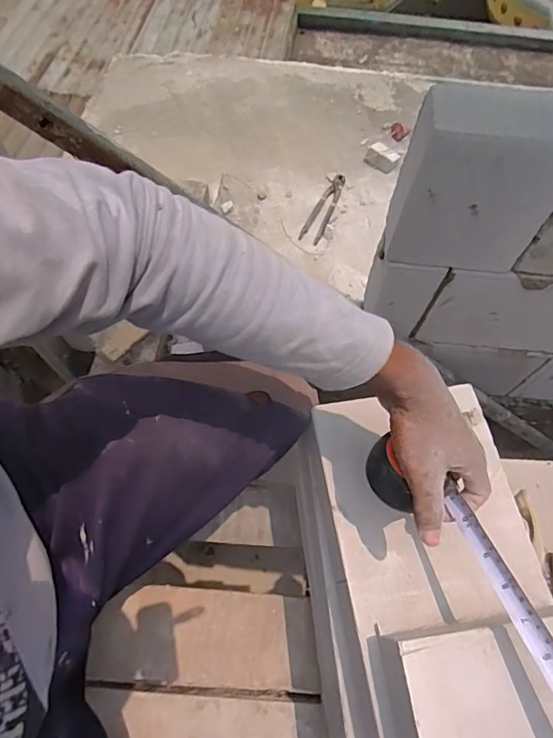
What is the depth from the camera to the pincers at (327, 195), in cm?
119.8
